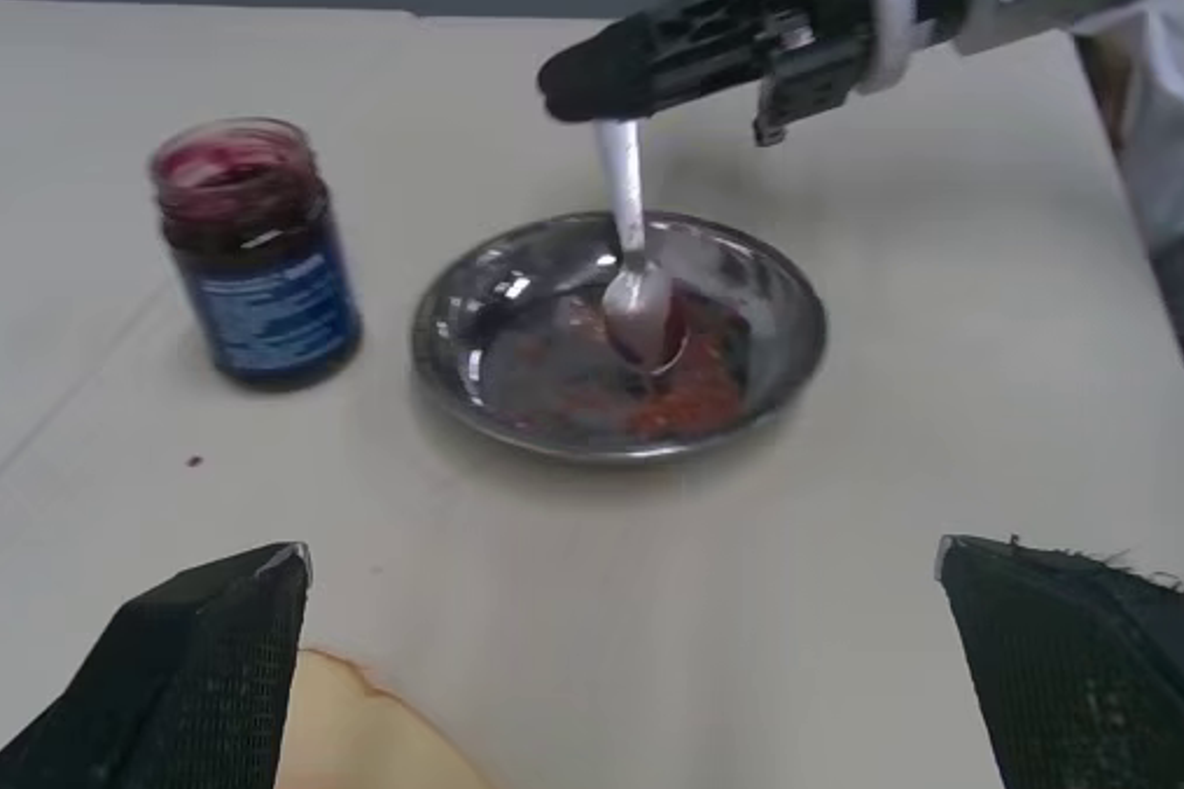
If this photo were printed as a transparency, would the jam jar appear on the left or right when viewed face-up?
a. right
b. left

b

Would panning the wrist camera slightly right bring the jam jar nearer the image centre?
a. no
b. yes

a

